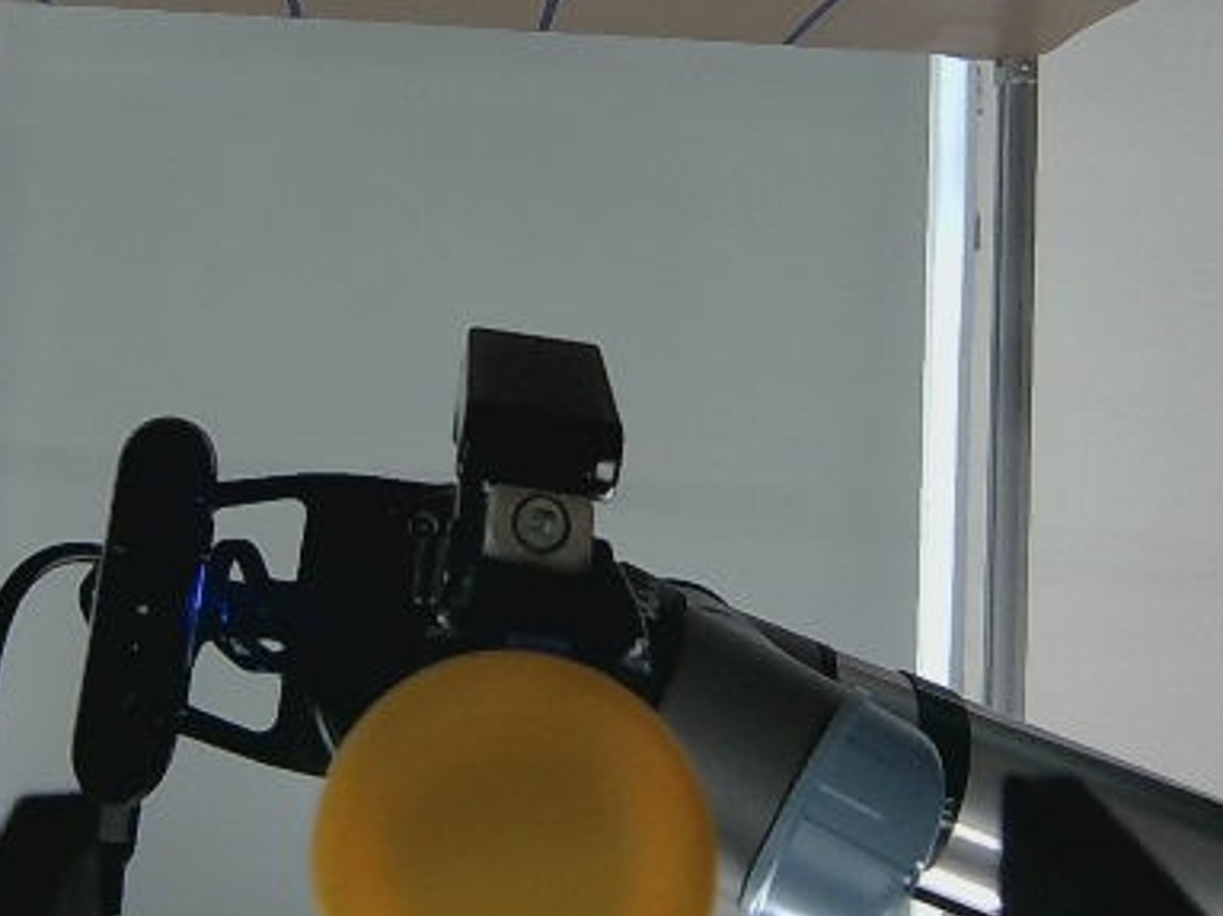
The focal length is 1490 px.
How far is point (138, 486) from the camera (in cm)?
35.8
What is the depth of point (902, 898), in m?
0.437
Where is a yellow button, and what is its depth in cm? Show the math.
Position in the image: (512, 844)
Endpoints: (314, 850), (713, 850)
Span in the image = 713 - 314 = 399 px
Physical span ~ 5.8 cm
Depth = focal length * physical span / span in the image = 1490 * 5.8 / 399 = 21.7 cm
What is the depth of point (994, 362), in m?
1.410
